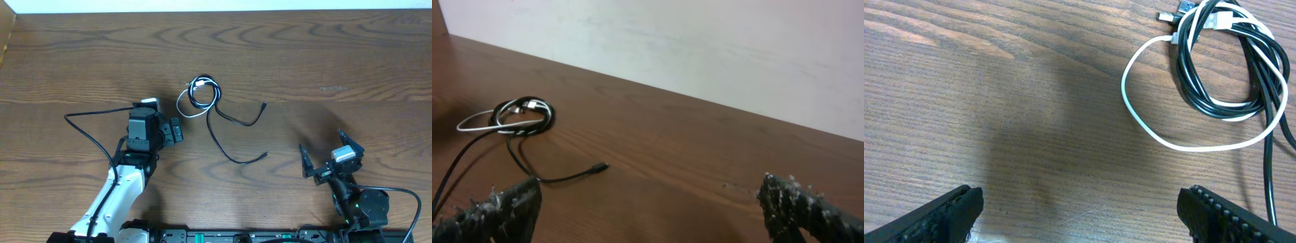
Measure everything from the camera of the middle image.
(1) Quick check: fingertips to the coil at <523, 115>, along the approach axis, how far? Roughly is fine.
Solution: Measured along the approach axis, the fingertips are short of the coil at <523, 115> by 32 cm.
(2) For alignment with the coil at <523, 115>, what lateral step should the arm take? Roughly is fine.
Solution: The off-center distance of the coil at <523, 115> from the gripper centerline is 25 cm left.
